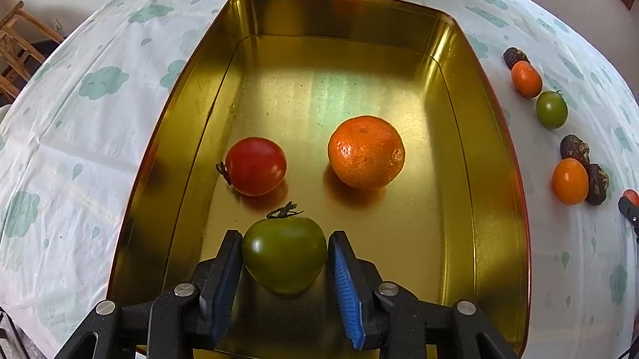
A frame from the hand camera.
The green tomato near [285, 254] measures 0.035 m across.
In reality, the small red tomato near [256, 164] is 0.030 m wide.
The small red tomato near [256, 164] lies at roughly 0.133 m from the camera.
